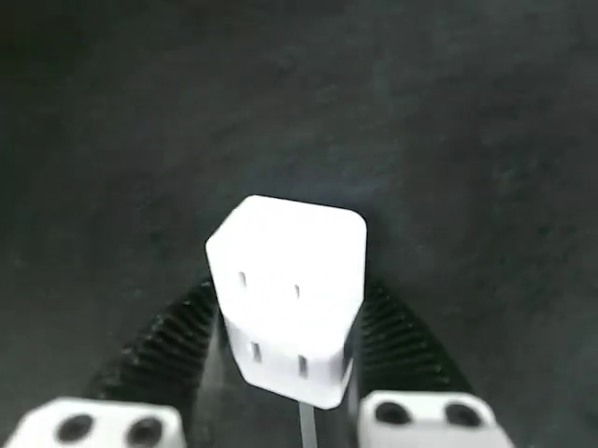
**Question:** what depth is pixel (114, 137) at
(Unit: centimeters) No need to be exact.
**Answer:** Pixel (114, 137) sits about 10 cm away.

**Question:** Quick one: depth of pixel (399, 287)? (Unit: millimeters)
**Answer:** Roughly 115 mm.

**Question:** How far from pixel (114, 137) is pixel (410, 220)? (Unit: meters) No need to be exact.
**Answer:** My estimate is 0.07 m.

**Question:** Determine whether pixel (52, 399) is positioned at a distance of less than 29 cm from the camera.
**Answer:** Yes.

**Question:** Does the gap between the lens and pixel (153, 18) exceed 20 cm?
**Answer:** No.

